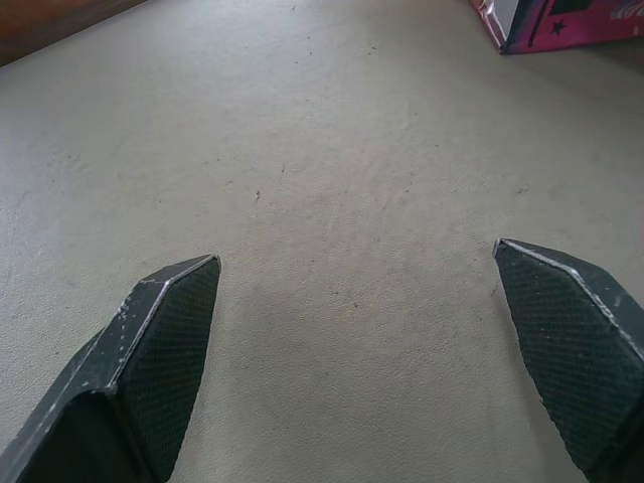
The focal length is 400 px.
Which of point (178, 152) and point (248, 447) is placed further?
point (178, 152)

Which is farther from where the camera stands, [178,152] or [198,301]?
[178,152]

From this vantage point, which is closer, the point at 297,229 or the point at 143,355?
the point at 143,355

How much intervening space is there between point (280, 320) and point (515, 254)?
0.060 metres

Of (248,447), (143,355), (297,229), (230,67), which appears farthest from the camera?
(230,67)

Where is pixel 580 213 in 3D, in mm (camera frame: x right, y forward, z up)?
(76, 116, 9)

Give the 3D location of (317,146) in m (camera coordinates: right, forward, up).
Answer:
(-0.002, 0.142, 0.035)

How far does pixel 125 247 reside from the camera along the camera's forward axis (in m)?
0.124

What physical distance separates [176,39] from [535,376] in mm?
205

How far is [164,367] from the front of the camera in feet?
0.226

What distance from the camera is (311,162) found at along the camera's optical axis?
0.138 m

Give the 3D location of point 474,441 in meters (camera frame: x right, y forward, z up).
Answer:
(0.033, 0.086, -0.044)

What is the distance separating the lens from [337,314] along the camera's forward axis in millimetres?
106

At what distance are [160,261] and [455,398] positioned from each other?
0.091m

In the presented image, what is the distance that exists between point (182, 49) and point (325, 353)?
6.41 inches

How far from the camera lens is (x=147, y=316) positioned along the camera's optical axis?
0.218 feet

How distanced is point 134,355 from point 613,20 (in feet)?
0.648

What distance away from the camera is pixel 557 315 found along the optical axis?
0.075m

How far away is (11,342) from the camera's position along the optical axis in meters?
0.109

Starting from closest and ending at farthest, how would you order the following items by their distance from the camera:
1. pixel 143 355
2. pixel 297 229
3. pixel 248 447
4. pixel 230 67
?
pixel 143 355 → pixel 248 447 → pixel 297 229 → pixel 230 67

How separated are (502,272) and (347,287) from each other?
0.040 metres

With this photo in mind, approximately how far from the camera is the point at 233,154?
144 mm

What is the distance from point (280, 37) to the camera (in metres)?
0.186
